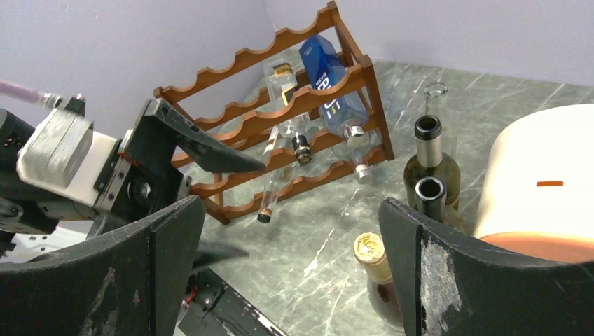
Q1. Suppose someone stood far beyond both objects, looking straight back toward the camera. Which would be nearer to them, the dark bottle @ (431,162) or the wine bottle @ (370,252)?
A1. the dark bottle

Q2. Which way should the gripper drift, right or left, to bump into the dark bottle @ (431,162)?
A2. right

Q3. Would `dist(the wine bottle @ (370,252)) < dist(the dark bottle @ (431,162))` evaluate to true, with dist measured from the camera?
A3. yes

